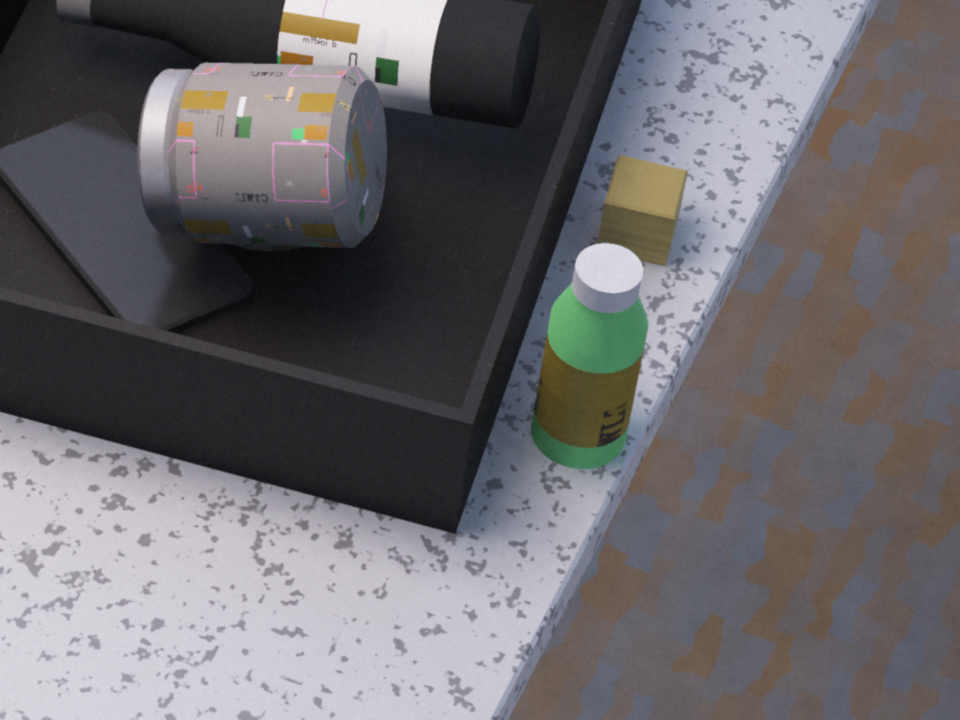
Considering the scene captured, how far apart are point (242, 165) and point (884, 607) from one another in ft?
4.344

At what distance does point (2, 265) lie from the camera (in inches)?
68.11

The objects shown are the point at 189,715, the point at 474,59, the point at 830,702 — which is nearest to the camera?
the point at 189,715

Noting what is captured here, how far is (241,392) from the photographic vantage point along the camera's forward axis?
162.1 centimetres

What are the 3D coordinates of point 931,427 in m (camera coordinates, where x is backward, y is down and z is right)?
(-3.003, 0.055, 0.369)

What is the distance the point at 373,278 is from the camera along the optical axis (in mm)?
1749

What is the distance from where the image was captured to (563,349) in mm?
1636

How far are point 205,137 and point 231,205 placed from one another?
0.033 meters

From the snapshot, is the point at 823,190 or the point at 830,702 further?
the point at 823,190

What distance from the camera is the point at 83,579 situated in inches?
63.50

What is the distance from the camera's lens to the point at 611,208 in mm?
1757

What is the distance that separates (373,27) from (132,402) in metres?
0.228

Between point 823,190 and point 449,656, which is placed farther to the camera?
point 823,190

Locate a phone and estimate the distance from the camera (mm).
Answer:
[115,229], 1742 mm

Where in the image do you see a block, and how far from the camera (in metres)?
[643,208], 1.755 metres

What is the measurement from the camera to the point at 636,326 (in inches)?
64.25

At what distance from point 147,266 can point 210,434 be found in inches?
4.64

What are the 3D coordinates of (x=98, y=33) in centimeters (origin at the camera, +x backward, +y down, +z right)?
(-184.3, -16.4, -19.1)

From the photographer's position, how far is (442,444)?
5.287ft
